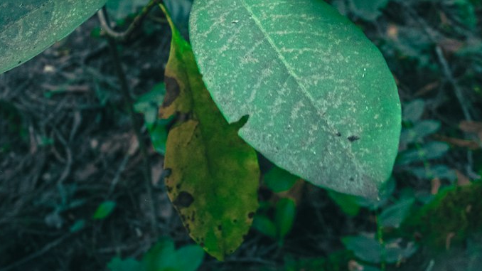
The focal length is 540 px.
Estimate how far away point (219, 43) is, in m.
0.293
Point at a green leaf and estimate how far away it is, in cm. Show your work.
Pixel: (205, 159)
Endpoints: (170, 23), (230, 252)
Size in pixels = √((230 − 170)² + (252 − 23)²) = 237 px
True size ≈ 15.3 cm
Distance = focal length × true size ÷ size in pixels = 540 × 15.3 ÷ 237 = 34.9 cm
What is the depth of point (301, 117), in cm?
26.8
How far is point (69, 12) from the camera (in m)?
0.302
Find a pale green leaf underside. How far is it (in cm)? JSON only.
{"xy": [297, 80], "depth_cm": 27.7}
